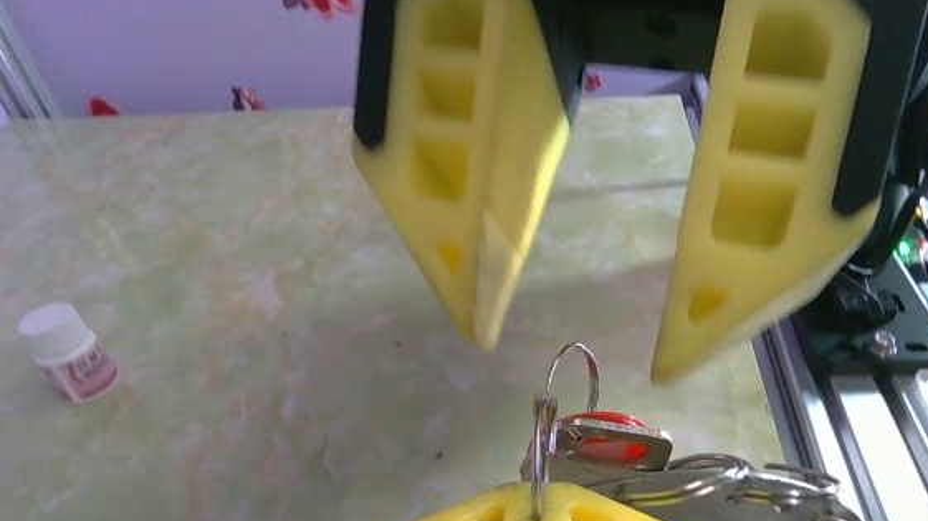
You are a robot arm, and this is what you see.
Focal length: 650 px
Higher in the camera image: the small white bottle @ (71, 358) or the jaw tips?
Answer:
the small white bottle @ (71, 358)
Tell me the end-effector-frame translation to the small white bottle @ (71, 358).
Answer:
left 242 millimeters / down 128 millimeters / forward 197 millimeters
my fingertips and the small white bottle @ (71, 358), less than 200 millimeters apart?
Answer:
no
